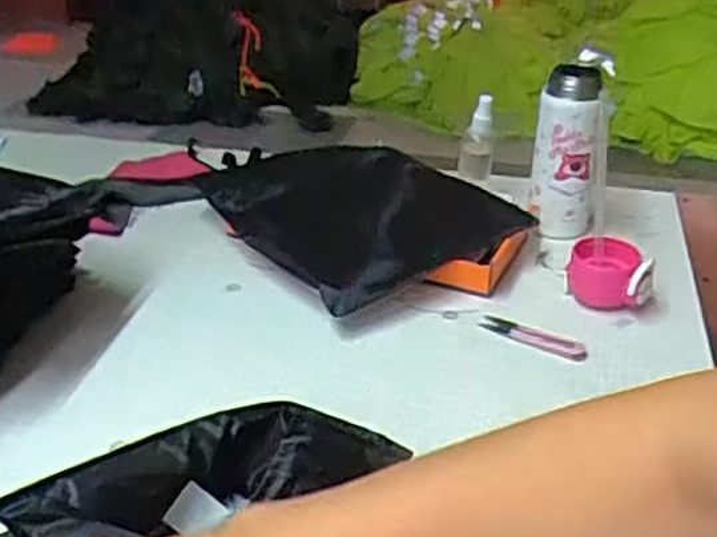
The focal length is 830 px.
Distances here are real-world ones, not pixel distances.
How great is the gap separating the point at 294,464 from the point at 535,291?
0.408 meters

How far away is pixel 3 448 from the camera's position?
645mm

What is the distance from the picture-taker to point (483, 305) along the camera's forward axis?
2.649ft

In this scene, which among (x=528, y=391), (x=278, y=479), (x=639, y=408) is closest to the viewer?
(x=639, y=408)

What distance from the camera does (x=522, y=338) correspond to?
2.483 feet

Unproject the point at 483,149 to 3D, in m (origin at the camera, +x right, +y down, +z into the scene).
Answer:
(0.149, -0.142, 0.980)

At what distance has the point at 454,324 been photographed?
777 mm

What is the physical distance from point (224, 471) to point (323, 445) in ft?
0.333

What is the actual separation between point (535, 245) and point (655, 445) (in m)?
0.585

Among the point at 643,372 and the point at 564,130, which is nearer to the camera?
the point at 643,372

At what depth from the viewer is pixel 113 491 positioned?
511 millimetres

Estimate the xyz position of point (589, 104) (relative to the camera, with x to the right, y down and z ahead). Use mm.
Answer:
(243, -172, 862)

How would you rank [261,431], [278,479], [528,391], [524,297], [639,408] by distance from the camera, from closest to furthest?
[639,408]
[278,479]
[261,431]
[528,391]
[524,297]

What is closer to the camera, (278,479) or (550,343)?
(278,479)

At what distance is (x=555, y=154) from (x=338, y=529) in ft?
2.071

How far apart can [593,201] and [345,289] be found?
374 mm

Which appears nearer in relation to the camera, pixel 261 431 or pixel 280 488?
pixel 280 488

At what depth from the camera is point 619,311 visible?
787mm

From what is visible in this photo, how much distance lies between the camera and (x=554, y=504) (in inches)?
13.15

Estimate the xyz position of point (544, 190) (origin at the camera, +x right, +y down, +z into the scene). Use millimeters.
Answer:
(207, -87, 915)

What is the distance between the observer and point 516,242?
891 mm

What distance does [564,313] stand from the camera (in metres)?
0.797

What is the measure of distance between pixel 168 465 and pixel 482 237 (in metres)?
0.508
